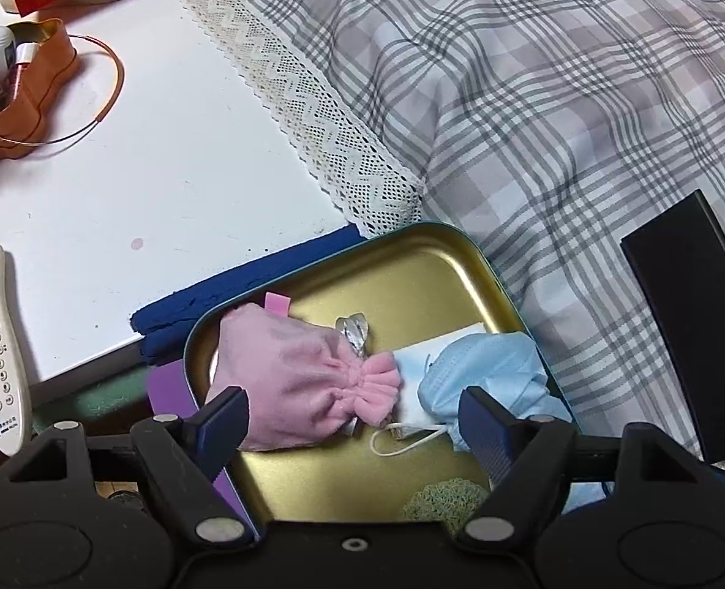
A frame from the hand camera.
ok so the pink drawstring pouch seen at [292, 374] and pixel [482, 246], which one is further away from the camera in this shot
Pixel [482, 246], I'd say.
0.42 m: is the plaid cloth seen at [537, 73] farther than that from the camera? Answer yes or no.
no
